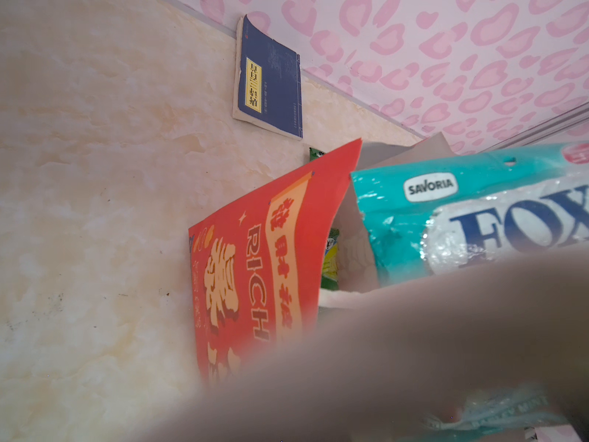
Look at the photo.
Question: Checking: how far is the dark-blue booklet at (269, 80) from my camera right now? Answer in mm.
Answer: It's 445 millimetres away.

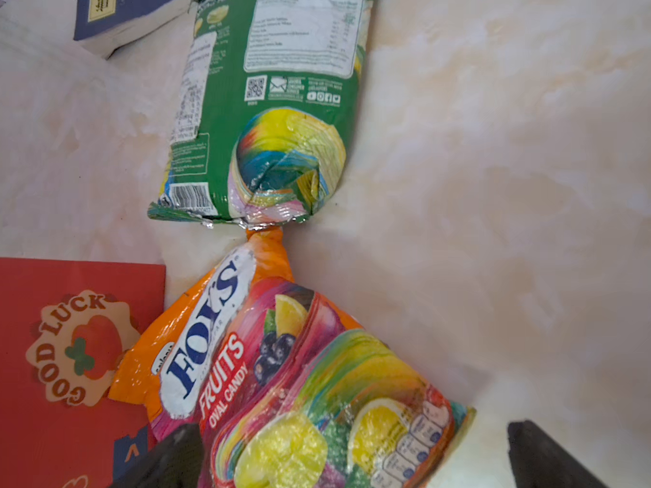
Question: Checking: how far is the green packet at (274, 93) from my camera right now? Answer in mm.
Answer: It's 165 millimetres away.

